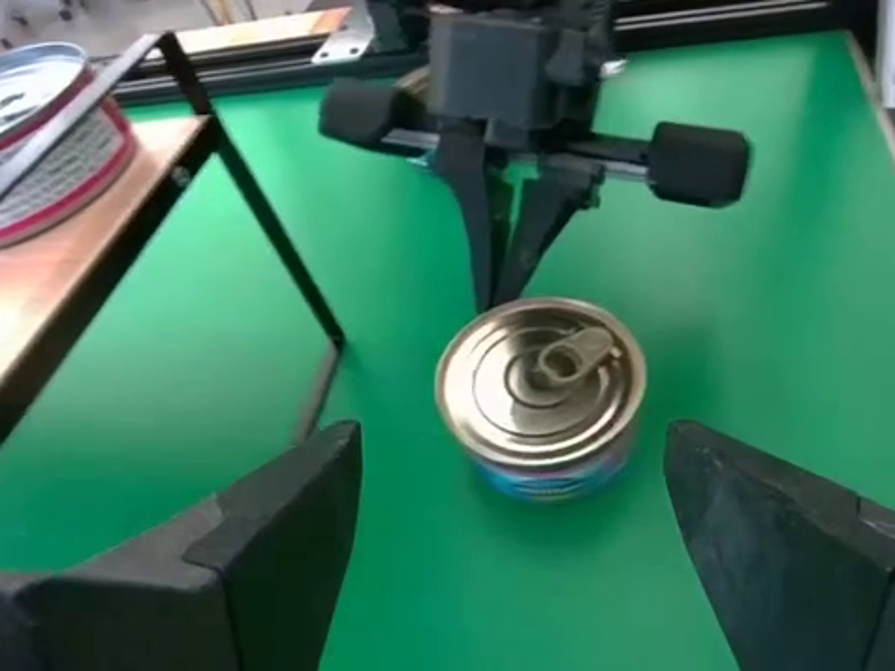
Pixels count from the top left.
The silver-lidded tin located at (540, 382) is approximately 8 cm in width.
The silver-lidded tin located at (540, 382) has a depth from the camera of 25 cm.
